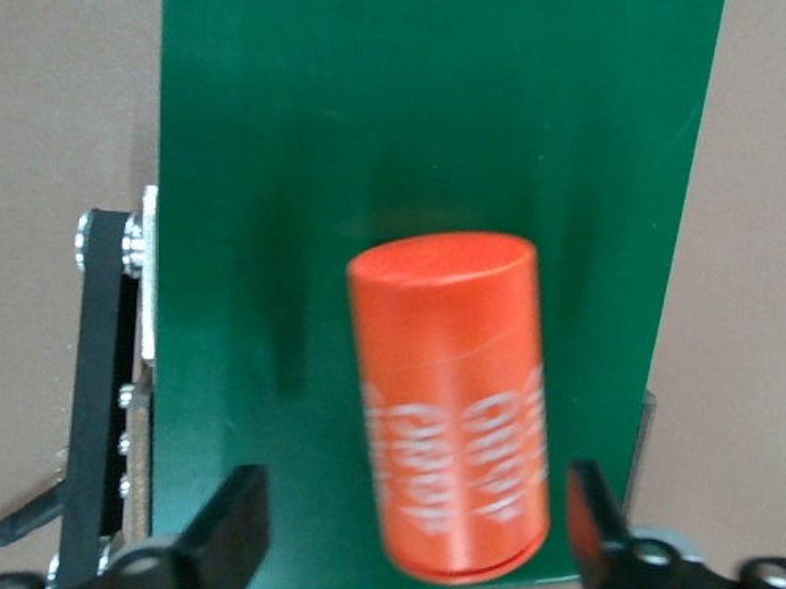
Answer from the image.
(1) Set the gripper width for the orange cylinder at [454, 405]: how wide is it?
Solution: My estimate is 0.046 m.
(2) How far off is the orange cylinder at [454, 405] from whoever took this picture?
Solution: About 0.147 m from the camera.
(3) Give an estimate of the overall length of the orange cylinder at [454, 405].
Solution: Maybe 0.092 m.
